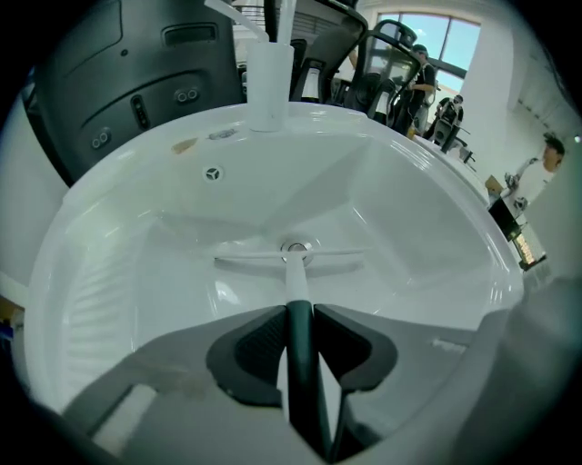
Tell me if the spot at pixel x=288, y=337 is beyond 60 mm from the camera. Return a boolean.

true

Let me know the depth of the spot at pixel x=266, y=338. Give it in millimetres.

I'd say 74 mm.

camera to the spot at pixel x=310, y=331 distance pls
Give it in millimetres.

91 mm from the camera.

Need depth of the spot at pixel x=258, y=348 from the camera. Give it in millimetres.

About 66 mm from the camera.

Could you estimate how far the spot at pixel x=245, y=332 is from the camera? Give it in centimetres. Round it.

It's about 6 cm away.

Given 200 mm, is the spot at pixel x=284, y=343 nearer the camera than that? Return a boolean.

true

